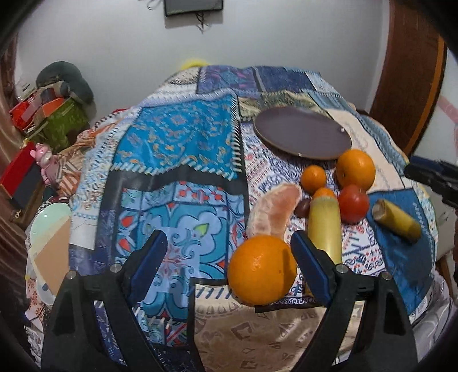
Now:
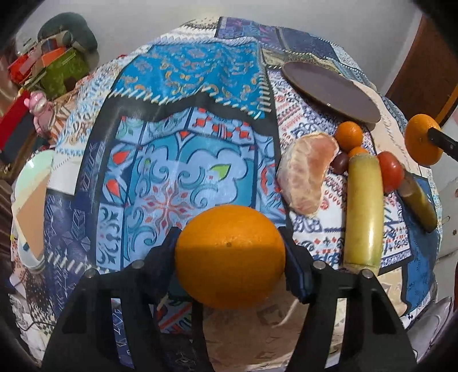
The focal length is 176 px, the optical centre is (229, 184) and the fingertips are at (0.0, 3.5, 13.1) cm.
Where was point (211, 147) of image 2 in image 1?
[192, 212]
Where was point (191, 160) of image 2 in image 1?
[179, 224]
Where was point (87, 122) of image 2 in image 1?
[96, 192]
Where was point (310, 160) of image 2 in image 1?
[271, 216]
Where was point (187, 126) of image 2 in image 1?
[173, 198]
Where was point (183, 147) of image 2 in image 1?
[172, 216]
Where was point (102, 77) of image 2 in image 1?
[102, 149]
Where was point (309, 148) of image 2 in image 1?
[270, 206]
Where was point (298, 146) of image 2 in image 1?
[260, 206]
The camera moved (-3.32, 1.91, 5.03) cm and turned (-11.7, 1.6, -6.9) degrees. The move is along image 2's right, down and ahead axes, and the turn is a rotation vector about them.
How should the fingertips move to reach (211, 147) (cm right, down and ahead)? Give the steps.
Match in image 1: (192, 212)
Lens distortion: small
With the camera's turn undone = (192, 212) rotated by (11.7, -1.6, 6.9) degrees = (186, 171)
Shift in x = 186 - 211 = -25 px
Pixels from centre = 186 - 229 = -43 px
Depth = (focal length * move right - pixels from centre * move ahead) / shift = (176 * (-3.32) - (-43) * 5.03) / (-25) = (-584.32 - (-216.29)) / (-25) = -368.03 / (-25) = 14.7 cm
Right of the camera = (x - centre x) * depth / focal length = (211 - 229) * 14.7 / 176 = -1.5 cm
Down from the camera = (y - centre y) * depth / focal length = (147 - 184) * 14.7 / 176 = -3.1 cm
Offset = (right, down, depth) - fingertips = (-1.5, -3.1, 14.7) - (0.0, 3.5, 13.1) = (-1.5, -6.6, 1.6) cm
Is that point where the fingertips would close? no
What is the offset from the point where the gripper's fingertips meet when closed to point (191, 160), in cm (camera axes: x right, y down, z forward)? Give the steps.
Match in image 1: (179, 224)
Lens distortion: too large to triangulate
Depth ≈ 13.9 cm
Right of the camera = (x - centre x) * depth / focal length = (191 - 229) * 13.9 / 176 = -3.0 cm
Down from the camera = (y - centre y) * depth / focal length = (160 - 184) * 13.9 / 176 = -1.9 cm
Offset = (right, down, depth) - fingertips = (-3.0, -1.9, 13.9) - (0.0, 3.5, 13.1) = (-3.0, -5.4, 0.8) cm
Is that point where the fingertips would close? no
